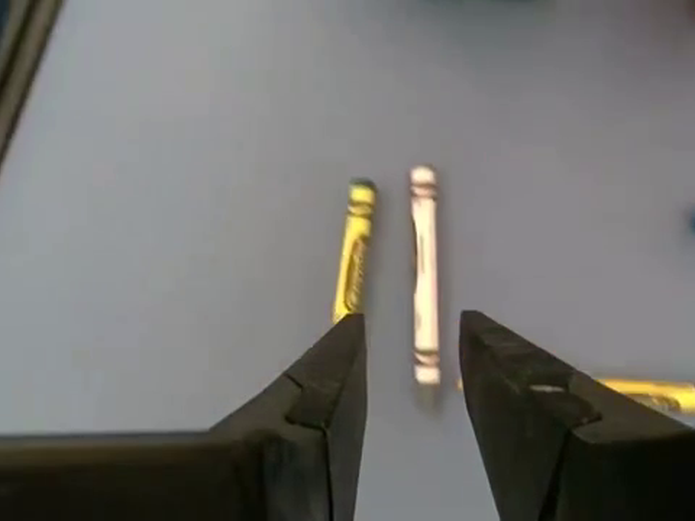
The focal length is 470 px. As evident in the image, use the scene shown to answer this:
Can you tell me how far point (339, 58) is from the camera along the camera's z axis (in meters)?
0.187

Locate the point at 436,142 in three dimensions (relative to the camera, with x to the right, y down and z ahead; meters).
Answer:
(0.034, -0.045, 0.178)

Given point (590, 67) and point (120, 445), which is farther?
point (590, 67)

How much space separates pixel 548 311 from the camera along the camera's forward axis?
0.165 m

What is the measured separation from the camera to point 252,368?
18.0 centimetres

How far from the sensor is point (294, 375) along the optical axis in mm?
75

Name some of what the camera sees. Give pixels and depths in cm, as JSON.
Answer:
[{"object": "white crayon", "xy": [423, 275], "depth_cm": 16.8}, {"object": "yellow crayon", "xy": [352, 249], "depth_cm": 17.2}]

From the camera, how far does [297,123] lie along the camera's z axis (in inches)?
7.39

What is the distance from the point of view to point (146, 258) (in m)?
0.192

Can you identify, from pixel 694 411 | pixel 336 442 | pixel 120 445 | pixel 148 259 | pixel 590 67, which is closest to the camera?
pixel 120 445

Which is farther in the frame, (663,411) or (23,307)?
(23,307)

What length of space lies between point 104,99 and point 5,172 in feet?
0.178

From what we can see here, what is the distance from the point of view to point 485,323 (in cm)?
9.5

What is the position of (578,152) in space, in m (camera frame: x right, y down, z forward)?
(0.085, -0.040, 0.169)

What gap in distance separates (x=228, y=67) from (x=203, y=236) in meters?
0.071

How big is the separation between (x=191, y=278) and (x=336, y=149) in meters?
0.076

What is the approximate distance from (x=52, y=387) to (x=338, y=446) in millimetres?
174

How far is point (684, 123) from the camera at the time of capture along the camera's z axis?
0.163 meters
